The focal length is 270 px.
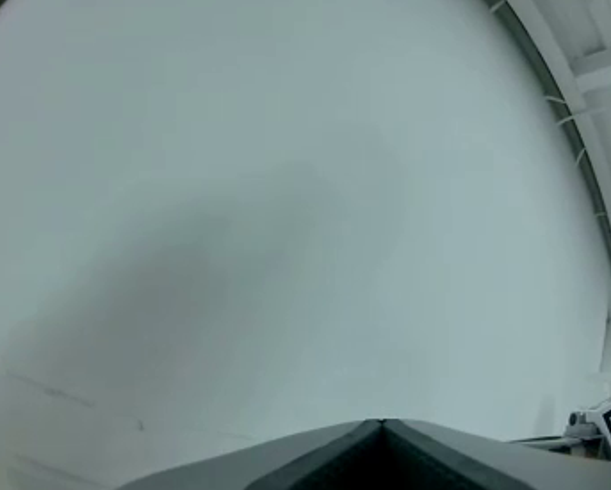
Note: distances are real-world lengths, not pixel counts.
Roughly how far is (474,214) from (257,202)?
57.2cm

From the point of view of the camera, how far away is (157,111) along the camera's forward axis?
38.0cm

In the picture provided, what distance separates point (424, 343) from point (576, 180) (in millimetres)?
1829

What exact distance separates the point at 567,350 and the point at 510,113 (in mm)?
1285

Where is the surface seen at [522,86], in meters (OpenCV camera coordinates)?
(0.976, -0.834, 0.971)

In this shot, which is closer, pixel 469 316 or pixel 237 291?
pixel 237 291

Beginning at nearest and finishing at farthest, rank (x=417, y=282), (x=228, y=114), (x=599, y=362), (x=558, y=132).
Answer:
1. (x=228, y=114)
2. (x=417, y=282)
3. (x=558, y=132)
4. (x=599, y=362)

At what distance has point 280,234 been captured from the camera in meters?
0.429

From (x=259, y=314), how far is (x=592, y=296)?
239.3 cm

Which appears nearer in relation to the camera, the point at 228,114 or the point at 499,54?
the point at 228,114

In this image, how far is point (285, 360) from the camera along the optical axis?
40.0 cm

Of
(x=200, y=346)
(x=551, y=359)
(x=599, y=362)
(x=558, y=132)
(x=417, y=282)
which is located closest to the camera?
(x=200, y=346)

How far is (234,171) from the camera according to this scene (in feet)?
1.359

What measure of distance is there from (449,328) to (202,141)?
0.621 m

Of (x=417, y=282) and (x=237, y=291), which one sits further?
(x=417, y=282)

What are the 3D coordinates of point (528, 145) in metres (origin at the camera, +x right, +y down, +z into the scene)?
(0.908, -0.476, 0.891)

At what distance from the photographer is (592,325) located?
127.2cm

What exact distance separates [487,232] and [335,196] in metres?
0.502

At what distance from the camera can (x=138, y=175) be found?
0.361m

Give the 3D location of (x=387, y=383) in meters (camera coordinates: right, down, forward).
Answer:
(0.151, 0.271, 0.463)

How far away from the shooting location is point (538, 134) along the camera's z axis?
97.6cm

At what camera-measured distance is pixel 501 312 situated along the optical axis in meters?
0.661

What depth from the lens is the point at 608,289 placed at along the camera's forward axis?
67.26 inches
